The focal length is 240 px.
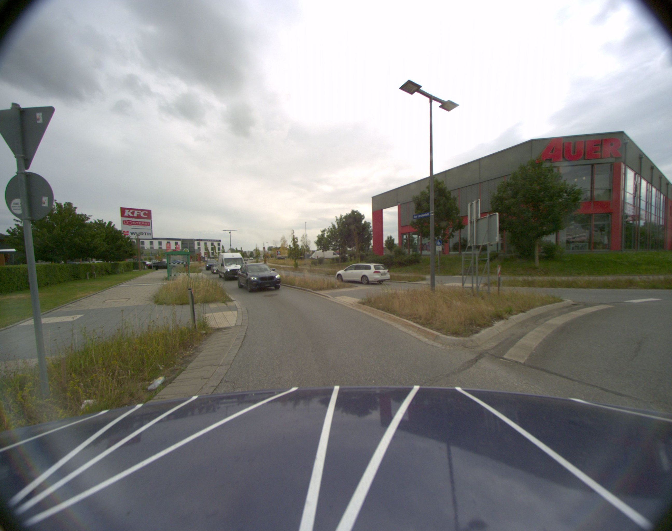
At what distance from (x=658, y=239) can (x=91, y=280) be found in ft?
214

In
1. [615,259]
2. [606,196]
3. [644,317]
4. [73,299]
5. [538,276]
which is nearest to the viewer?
[644,317]

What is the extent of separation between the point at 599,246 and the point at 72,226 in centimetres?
4657

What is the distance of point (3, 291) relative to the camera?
11.8 m

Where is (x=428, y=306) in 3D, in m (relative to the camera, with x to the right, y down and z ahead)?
(2.64, 1.11, 6.80)

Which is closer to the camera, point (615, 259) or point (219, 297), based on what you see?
point (219, 297)

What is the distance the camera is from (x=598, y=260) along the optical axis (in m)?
18.4

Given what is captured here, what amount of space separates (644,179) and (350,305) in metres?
39.9

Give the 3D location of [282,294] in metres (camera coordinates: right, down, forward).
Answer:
(-3.01, 1.46, 13.03)

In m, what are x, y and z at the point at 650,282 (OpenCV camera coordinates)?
(15.58, 0.70, 11.76)

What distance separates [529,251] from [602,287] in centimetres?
1009

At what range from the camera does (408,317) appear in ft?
20.9

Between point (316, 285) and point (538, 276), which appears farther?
point (538, 276)

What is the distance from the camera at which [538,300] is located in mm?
7333

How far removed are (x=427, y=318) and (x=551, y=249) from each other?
66.7 feet

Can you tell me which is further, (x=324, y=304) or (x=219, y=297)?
(x=219, y=297)

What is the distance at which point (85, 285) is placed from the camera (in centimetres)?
1642

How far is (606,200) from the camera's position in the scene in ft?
73.0

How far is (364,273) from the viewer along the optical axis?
52.9 ft

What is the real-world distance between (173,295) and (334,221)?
101 feet

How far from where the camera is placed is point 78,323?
286 inches

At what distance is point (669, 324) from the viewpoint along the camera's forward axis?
567 cm

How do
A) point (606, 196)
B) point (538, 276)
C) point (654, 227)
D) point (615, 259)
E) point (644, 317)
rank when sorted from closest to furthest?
point (644, 317) < point (538, 276) < point (615, 259) < point (606, 196) < point (654, 227)
